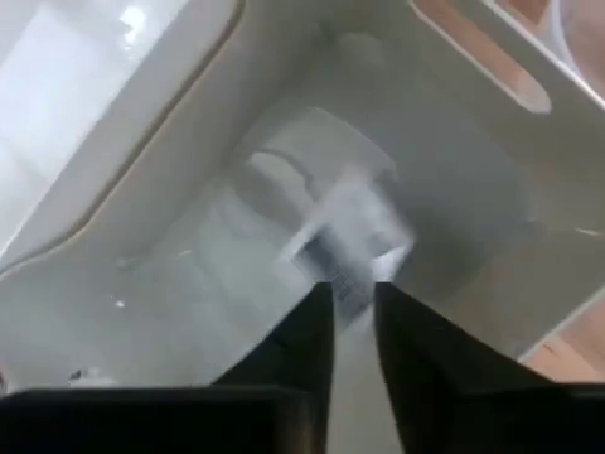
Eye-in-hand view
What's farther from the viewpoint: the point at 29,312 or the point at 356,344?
The point at 356,344 is further away.

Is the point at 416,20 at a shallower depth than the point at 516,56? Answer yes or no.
no

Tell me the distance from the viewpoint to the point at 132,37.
Depth: 21.5 centimetres.

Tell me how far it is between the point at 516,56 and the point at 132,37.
~18.8 centimetres

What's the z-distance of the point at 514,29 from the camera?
Approximately 10.1 centimetres.

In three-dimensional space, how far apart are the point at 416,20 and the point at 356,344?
Around 13.8 centimetres, point to point.

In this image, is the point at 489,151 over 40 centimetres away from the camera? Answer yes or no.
no

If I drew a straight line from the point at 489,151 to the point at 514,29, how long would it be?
Looks like 7.8 centimetres.

